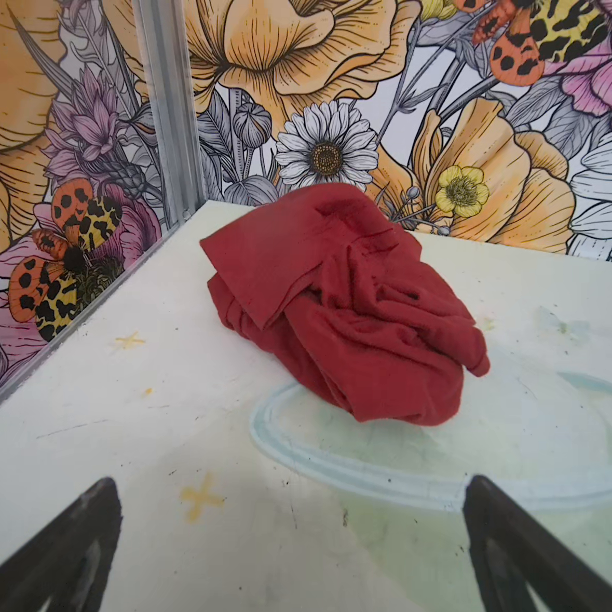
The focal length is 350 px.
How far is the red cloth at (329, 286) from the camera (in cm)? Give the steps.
True size ≈ 16.8 cm
Edges: (240, 218), (462, 386)
Apparent size = √((462 - 240)² + (386 - 218)²) = 278 px
Distance = focal length × true size / apparent size = 350 × 16.8 / 278 = 21.2 cm
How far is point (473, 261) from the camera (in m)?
0.381
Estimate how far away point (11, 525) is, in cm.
17.9
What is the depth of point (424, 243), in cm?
40.8
